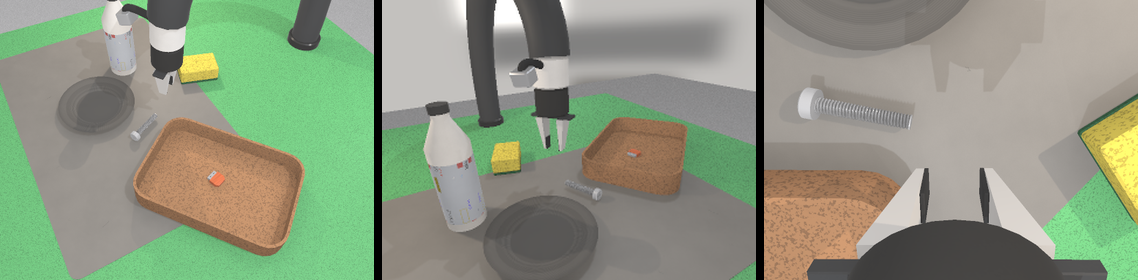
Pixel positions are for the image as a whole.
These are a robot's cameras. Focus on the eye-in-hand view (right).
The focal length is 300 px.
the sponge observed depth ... 0.194 meters
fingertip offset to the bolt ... 0.097 meters to the left; 0.025 meters up; 0.062 meters forward
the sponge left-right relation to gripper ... right
